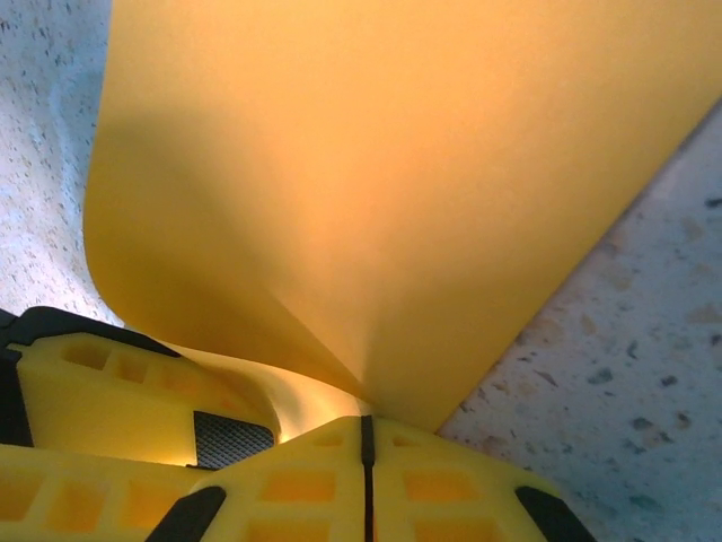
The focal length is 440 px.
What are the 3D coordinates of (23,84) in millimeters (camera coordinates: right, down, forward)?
(-106, -60, 136)

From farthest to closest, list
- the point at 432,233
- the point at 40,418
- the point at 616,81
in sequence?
the point at 40,418
the point at 432,233
the point at 616,81

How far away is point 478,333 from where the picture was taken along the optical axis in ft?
0.23

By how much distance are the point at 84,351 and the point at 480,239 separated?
0.10 m

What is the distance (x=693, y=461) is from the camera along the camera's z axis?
57 mm

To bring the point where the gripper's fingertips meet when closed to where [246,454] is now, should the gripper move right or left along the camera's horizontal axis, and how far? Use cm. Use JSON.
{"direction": "left", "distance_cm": 3.2}

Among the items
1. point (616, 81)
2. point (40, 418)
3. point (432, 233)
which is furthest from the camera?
point (40, 418)

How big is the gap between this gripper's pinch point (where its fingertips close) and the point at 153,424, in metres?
0.06

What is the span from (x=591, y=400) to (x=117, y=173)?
0.11 m

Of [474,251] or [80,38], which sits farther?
[80,38]

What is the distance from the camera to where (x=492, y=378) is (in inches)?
2.80

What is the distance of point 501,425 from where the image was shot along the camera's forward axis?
0.07 meters

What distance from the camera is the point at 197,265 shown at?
0.349 ft

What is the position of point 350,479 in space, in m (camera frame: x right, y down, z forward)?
(-0.002, 0.030, 0.065)

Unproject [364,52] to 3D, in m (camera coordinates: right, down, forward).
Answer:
(0.000, -0.032, 0.064)

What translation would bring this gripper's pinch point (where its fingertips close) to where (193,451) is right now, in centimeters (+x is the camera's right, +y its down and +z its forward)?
(-4.5, 1.1, 2.0)

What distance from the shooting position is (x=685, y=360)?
5.3cm

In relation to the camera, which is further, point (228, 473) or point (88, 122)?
point (88, 122)

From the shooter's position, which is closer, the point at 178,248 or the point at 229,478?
the point at 229,478

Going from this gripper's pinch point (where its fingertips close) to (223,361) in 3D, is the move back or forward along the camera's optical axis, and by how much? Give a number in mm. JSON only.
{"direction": "forward", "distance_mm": 22}

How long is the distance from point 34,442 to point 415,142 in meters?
0.11

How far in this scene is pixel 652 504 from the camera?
0.06m

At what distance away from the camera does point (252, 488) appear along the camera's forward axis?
2.49 inches

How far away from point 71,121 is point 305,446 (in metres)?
0.12

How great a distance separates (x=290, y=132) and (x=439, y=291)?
0.04 metres

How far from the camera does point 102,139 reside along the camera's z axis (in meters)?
0.11

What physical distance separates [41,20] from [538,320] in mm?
142
